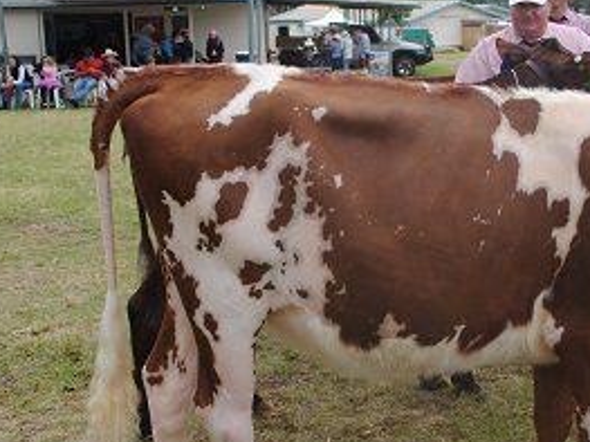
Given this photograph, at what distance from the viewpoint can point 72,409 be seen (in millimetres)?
5424

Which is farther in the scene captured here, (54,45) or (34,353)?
(54,45)

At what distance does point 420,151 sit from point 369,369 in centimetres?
80

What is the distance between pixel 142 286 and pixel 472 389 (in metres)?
1.97

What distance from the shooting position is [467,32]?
74773 mm

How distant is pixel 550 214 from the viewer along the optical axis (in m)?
3.53

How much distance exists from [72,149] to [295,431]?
38.0 feet

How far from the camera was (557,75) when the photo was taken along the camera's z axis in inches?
191

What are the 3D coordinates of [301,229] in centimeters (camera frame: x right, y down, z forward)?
(3, 3, 350)

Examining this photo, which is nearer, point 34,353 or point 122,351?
point 122,351

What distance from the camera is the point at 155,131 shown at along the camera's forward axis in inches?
141

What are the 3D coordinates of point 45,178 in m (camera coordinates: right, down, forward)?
(-2.97, -0.51, 12.92)

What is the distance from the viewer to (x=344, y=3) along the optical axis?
36.7 metres

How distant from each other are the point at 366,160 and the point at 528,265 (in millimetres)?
673

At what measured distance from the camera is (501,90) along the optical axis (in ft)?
12.4

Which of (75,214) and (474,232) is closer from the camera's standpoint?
(474,232)

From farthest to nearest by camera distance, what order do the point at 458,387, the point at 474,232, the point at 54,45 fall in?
the point at 54,45, the point at 458,387, the point at 474,232

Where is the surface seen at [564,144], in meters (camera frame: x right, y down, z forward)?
(0.96, -0.27, 3.61)

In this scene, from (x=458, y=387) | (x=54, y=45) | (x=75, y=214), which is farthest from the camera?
(x=54, y=45)

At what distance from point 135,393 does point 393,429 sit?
1537 mm

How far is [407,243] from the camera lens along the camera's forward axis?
3.49m

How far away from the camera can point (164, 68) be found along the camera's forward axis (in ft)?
12.4

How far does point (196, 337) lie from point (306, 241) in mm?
572
